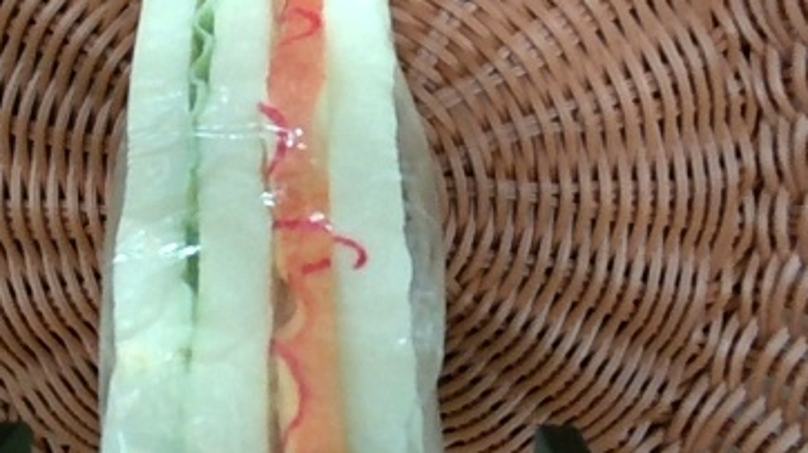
[request] From the viewpoint of the camera, is the sandwich at (271,286) to the right or left of the basket at (706,63)?
[reply] left
[request] When the sandwich at (271,286) is moved to the basket at (706,63), is the motion up or down in the image?
[reply] up
[request] With respect to the sandwich at (271,286), where is the basket at (706,63) in depth from the camera: farther or closer?
[reply] farther
